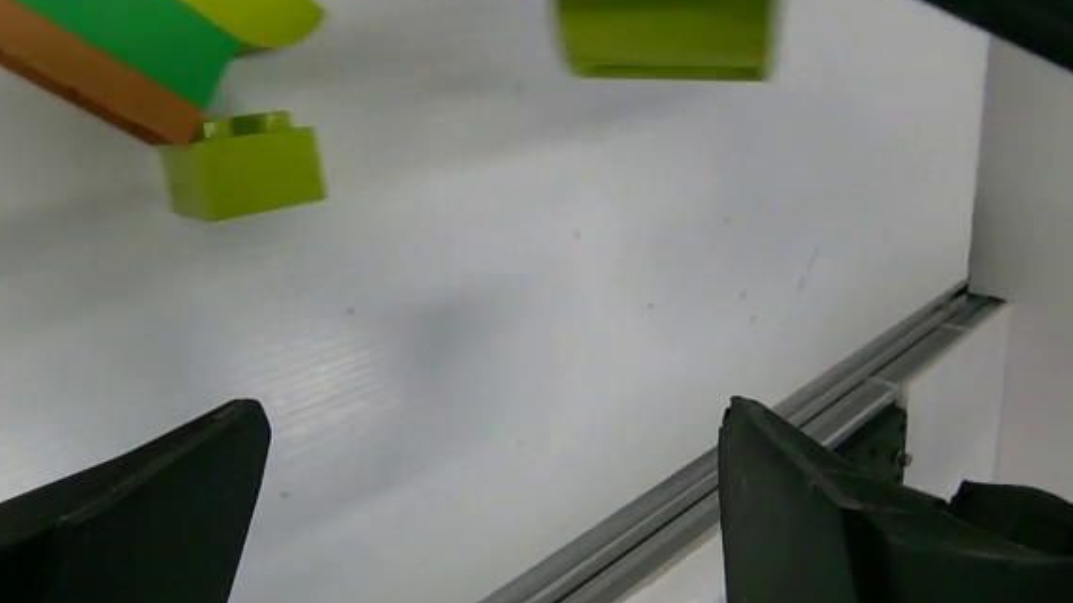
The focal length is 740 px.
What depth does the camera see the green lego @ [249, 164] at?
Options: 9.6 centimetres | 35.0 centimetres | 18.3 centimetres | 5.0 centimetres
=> 18.3 centimetres
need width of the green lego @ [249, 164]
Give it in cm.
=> 2.5 centimetres
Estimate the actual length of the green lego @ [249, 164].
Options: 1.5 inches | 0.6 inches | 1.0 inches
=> 1.5 inches
